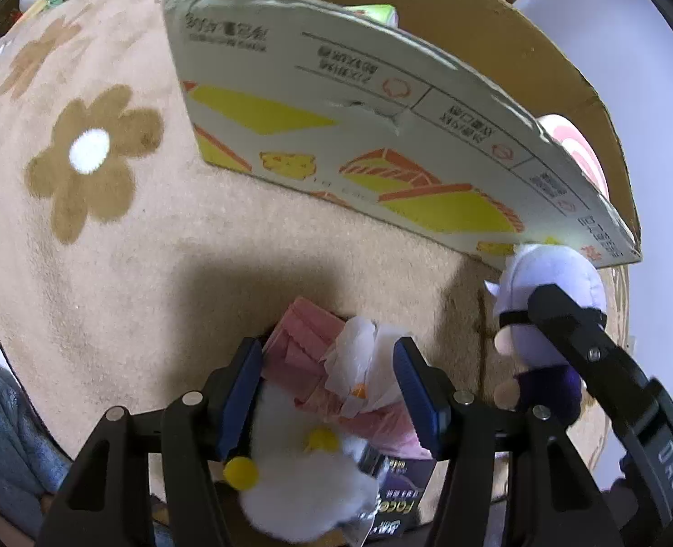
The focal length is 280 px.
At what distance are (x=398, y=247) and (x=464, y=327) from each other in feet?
0.206

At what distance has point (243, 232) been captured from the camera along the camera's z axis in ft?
0.394

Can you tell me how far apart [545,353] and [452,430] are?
7.2 cm

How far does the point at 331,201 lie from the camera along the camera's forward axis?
131 millimetres

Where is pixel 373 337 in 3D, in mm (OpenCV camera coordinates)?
(16, 27, 117)

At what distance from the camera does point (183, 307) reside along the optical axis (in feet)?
0.358

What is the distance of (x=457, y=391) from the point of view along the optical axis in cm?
7.8

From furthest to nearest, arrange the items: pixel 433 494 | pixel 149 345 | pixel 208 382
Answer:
pixel 433 494 → pixel 149 345 → pixel 208 382

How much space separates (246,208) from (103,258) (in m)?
0.076

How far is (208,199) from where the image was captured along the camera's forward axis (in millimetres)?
117

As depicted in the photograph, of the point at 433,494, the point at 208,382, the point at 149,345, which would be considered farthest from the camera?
the point at 433,494

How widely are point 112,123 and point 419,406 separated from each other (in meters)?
0.200

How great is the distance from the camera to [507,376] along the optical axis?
6.22 inches

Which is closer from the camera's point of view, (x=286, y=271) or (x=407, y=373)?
(x=407, y=373)

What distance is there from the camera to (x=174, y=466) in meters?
0.045

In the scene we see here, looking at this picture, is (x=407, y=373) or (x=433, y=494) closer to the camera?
(x=407, y=373)

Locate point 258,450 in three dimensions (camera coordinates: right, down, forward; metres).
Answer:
(-0.033, 0.076, 0.099)

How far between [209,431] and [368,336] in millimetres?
74

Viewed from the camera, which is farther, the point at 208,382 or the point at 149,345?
the point at 149,345

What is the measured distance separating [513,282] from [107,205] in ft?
0.665

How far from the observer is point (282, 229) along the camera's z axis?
4.94 inches

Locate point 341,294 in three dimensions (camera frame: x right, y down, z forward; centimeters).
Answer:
(0.2, 1.0, 13.0)

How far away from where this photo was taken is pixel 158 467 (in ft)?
0.306
